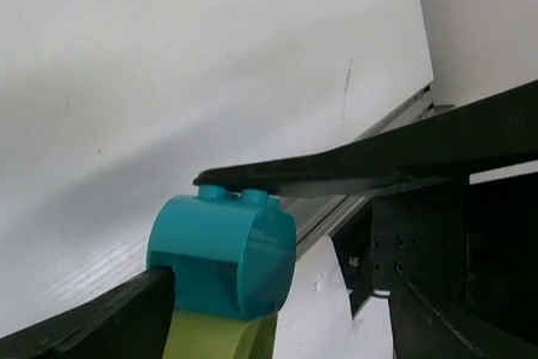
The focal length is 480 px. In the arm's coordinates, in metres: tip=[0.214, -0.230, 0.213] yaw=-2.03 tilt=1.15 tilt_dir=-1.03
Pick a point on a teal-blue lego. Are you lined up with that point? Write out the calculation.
Teal-blue lego: pixel (221, 253)
Going straight down, the gripper lands at: (261, 279)
Gap right in the image ≈ -0.016 m
Gap up in the image ≈ 0.009 m
Image right, in the arm's axes = (cos(yaw), sin(yaw)) = (cos(-2.03), sin(-2.03)) = (-0.443, -0.896)
Image up, in the arm's axes = (-sin(yaw), cos(yaw)) = (0.896, -0.443)
Move = gap right × image right + gap up × image up = -0.016 × (-0.443, -0.896) + 0.009 × (0.896, -0.443) = (0.015, 0.010) m
Target = tip + move = (0.214, -0.230) + (0.015, 0.010) = (0.229, -0.220) m
Distance to move = √(0.015² + 0.010²) = 0.018 m
Lined up (within 0.02 m)? 0.018 < 0.02, so yes
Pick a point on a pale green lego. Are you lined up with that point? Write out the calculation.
Pale green lego: pixel (213, 348)
Going straight down, the gripper lands at: (261, 279)
Gap right in the image ≈ -0.015 m
Gap up in the image ≈ -0.021 m
Image right, in the arm's axes = (cos(yaw), sin(yaw)) = (cos(-2.03), sin(-2.03)) = (-0.443, -0.896)
Image up, in the arm's axes = (-sin(yaw), cos(yaw)) = (0.896, -0.443)
Move = gap right × image right + gap up × image up = -0.015 × (-0.443, -0.896) + (-0.021) × (0.896, -0.443) = (-0.012, 0.023) m
Target = tip + move = (0.214, -0.230) + (-0.012, 0.023) = (0.202, -0.207) m
Distance to move = √((-0.012)² + 0.023²) = 0.026 m
Lined up (within 0.02 m)? 0.026 ≥ 0.02, so no
